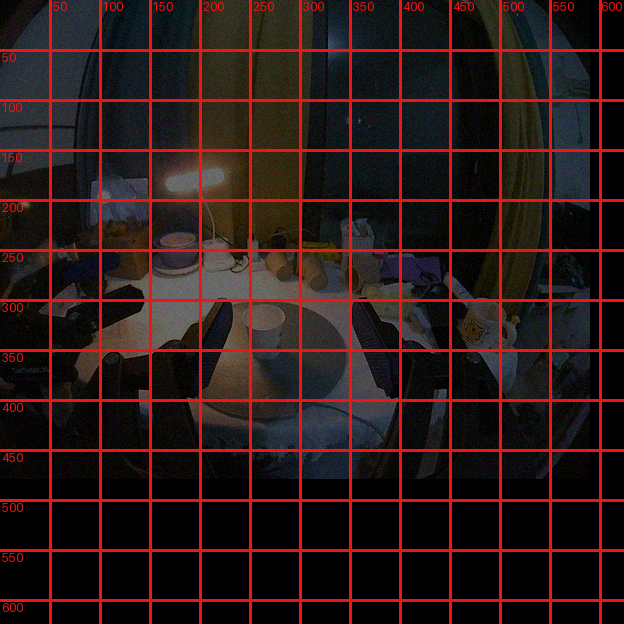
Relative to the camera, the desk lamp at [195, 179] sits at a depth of 52.1 cm.
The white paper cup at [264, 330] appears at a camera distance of 32.7 cm.
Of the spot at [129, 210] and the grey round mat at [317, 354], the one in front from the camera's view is the grey round mat at [317, 354].
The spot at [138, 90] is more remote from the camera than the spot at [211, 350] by 42.8 cm.
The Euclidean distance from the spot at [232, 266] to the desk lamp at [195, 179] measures 31.2 cm.
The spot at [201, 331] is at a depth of 8.2 cm.
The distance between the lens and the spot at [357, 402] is 27.2 cm.
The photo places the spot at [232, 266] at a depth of 71.5 cm.
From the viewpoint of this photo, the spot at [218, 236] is 72.9 cm away.
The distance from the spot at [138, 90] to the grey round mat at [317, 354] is 92.4 cm.
